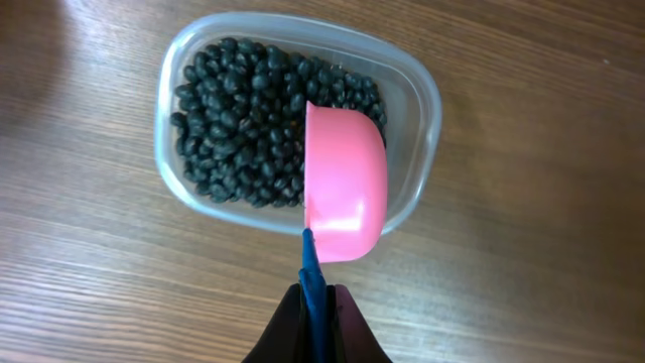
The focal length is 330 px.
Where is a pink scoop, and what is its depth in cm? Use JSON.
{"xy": [346, 162], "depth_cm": 12.3}
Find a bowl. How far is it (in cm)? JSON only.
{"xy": [312, 36], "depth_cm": 17.3}
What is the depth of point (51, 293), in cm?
28.7
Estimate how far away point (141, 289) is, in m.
0.288
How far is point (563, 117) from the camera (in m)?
0.261
